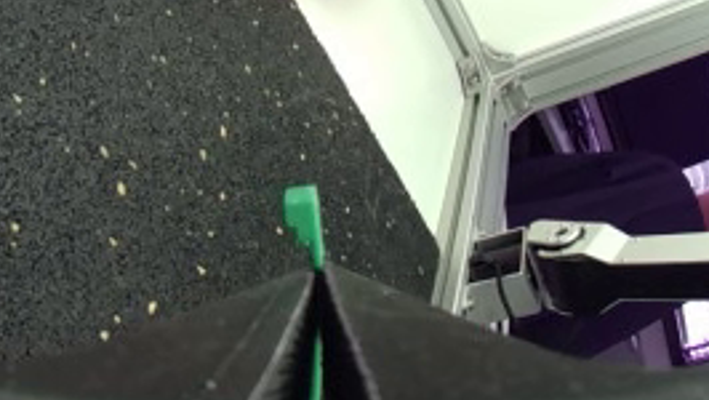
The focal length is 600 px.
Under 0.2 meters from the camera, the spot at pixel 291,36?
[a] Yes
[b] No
b
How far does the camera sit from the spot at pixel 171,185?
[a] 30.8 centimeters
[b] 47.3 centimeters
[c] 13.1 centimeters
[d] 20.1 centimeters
a
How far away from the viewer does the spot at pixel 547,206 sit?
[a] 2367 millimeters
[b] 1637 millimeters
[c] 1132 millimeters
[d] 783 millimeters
c
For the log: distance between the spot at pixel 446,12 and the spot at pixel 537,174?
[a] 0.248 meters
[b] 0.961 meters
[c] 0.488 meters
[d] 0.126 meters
c
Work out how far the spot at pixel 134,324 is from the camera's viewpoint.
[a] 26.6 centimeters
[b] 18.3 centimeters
a
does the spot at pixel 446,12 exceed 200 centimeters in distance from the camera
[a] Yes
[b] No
b
